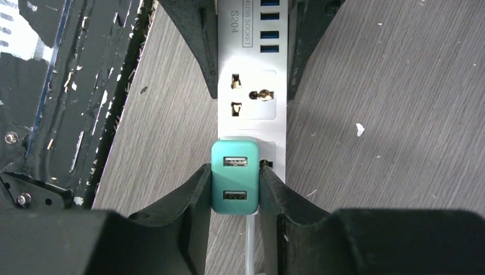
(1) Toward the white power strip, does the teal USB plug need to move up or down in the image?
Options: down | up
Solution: up
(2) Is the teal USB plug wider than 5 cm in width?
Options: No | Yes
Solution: No
